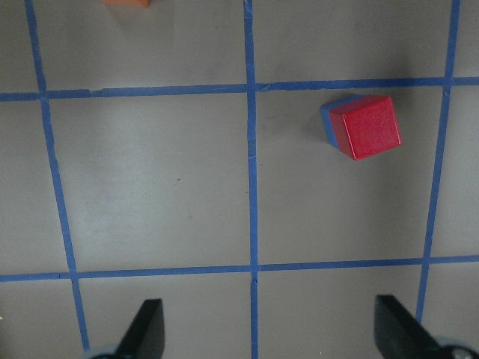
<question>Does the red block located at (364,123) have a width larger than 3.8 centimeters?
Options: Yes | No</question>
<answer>Yes</answer>
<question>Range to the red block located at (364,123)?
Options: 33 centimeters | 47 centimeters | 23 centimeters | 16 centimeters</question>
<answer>33 centimeters</answer>
